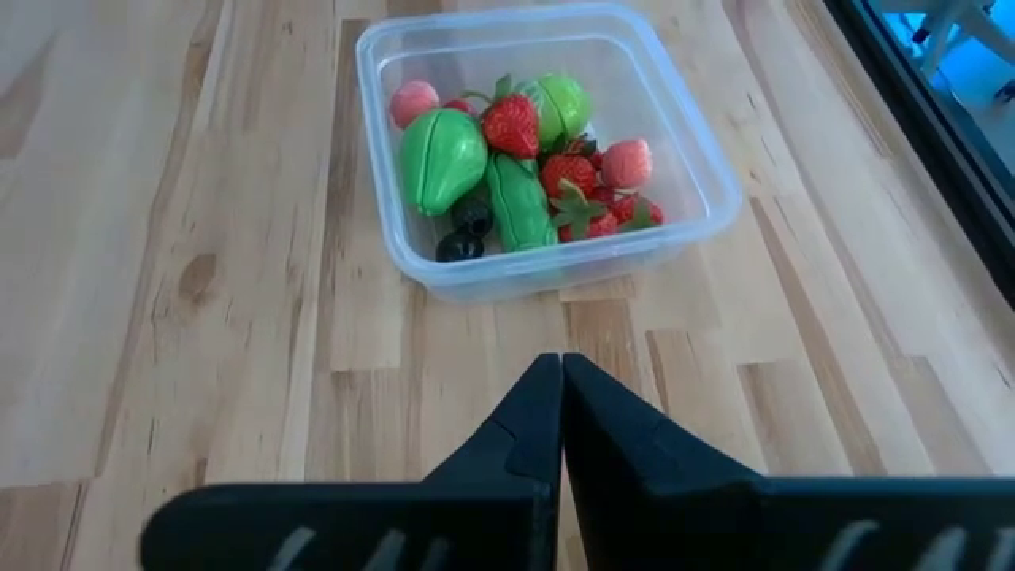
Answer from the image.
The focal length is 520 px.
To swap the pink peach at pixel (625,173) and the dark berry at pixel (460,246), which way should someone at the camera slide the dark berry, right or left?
Right.

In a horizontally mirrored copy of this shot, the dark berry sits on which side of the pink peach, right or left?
Right.

